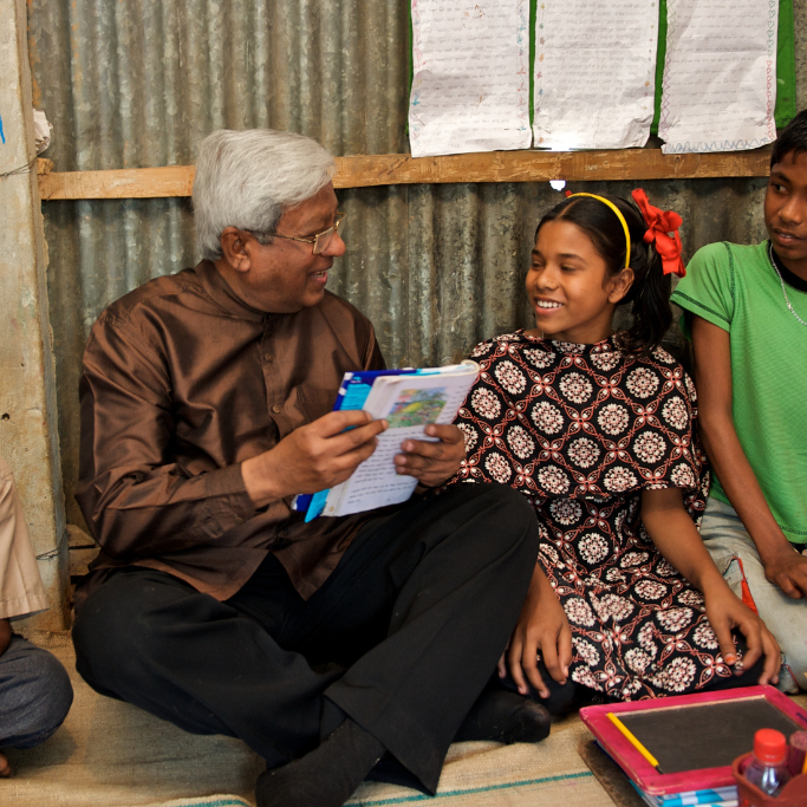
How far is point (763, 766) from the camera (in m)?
1.796
